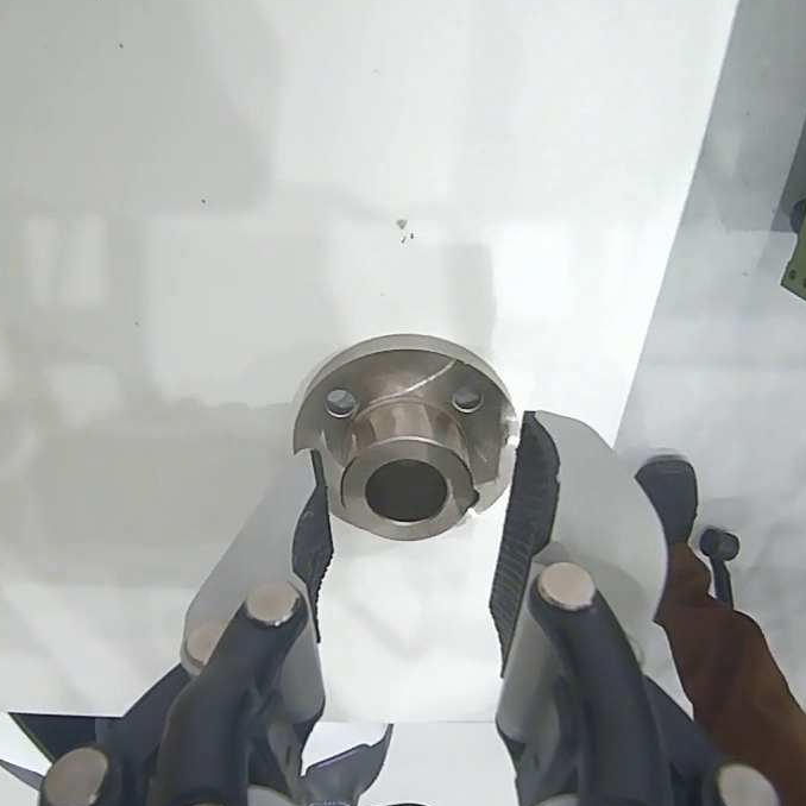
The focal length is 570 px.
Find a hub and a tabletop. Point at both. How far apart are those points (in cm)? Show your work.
Hub: pixel (400, 441), depth ≈ 12.2 cm
Tabletop: pixel (163, 215), depth ≈ 11.4 cm
Gap across the image ≈ 6.6 cm
Depth gap = 12.2 - 11.4 = 0.8 cm
Distance = sqrt(gap across the image^2 + depth gap^2) = sqrt(6.6^2 + 0.8^2) = 6.6 cm
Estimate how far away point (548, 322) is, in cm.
12.8
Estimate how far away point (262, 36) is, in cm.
9.6
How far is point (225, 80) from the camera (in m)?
0.100
